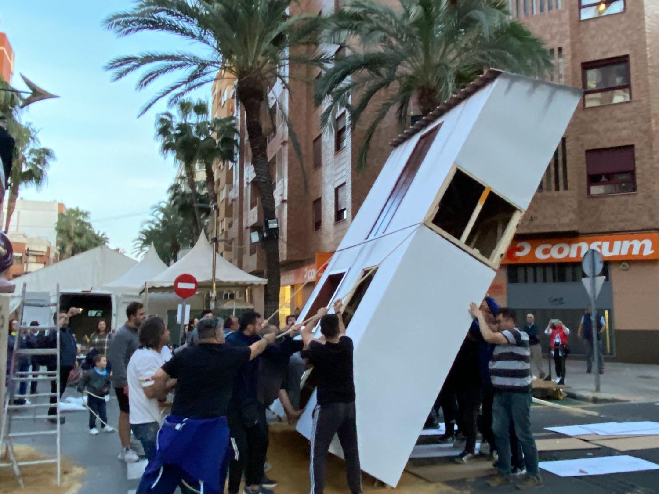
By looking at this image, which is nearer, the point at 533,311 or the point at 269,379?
the point at 269,379

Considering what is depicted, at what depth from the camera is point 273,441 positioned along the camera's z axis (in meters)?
8.10

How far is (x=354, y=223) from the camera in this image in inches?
407

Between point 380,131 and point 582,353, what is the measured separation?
10882 millimetres

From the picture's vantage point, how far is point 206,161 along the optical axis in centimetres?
3531

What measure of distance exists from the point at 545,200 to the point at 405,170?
13.3m

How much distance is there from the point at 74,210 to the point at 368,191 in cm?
6470

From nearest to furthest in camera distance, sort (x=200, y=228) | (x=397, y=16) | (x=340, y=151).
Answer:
(x=397, y=16) < (x=340, y=151) < (x=200, y=228)

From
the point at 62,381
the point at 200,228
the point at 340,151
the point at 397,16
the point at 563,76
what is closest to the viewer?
the point at 62,381

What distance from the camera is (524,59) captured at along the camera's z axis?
15.3 m

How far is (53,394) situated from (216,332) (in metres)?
3.88

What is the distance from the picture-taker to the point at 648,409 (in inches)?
455

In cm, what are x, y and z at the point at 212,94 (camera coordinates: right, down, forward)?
(-1141, -1495, 5891)

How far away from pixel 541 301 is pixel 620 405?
933cm

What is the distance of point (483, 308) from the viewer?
8.07m

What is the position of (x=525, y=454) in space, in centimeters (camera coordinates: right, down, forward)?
(205, 217, 630)

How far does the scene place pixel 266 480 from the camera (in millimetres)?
6229

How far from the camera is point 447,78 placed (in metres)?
14.9

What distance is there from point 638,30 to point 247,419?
2031 cm

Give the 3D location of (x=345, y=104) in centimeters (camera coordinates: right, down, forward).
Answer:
(49, -439, 1850)

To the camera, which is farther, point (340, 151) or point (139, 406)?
point (340, 151)

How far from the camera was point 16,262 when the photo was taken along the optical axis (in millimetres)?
68000

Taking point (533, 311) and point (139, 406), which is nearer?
point (139, 406)
